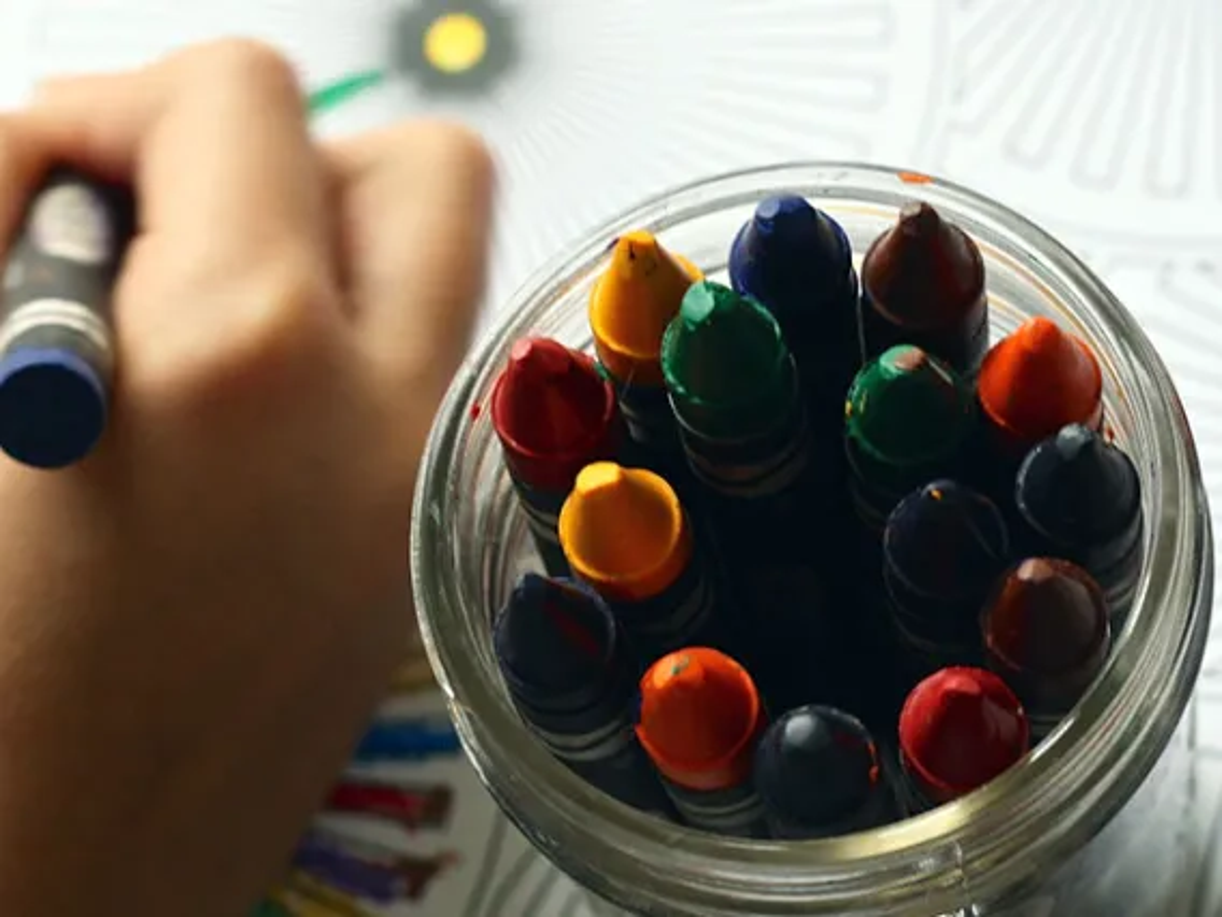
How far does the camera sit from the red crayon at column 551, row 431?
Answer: 17.0 centimeters, roughly.
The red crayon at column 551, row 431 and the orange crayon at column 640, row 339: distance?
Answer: Roughly 0.9 centimeters.
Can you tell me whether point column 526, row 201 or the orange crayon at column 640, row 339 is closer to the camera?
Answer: That's the orange crayon at column 640, row 339.
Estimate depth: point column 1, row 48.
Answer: Depth: 24.9 centimeters.
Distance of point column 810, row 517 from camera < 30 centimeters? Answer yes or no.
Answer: Yes
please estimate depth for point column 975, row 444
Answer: 16.8 centimeters, roughly.
